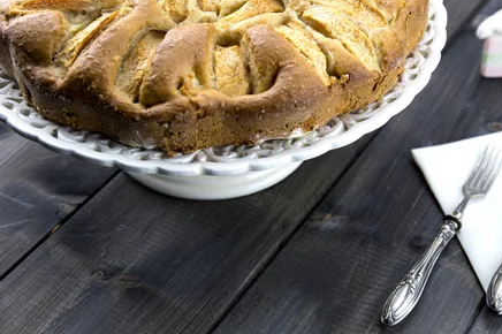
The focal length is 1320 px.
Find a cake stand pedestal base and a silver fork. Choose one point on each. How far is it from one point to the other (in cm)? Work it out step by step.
Cake stand pedestal base: at (214, 183), depth ≈ 77.8 cm
Silver fork: at (441, 240), depth ≈ 76.2 cm
Gap across the image ≈ 13.7 cm
Depth gap = 77.8 − 76.2 = 1.6 cm
Straight-line distance = √(gap across the image² + depth gap²) = √(13.7² + 1.6²) = 13.8 cm
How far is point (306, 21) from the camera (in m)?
0.752
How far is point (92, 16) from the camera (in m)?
0.743
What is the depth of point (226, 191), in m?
0.789
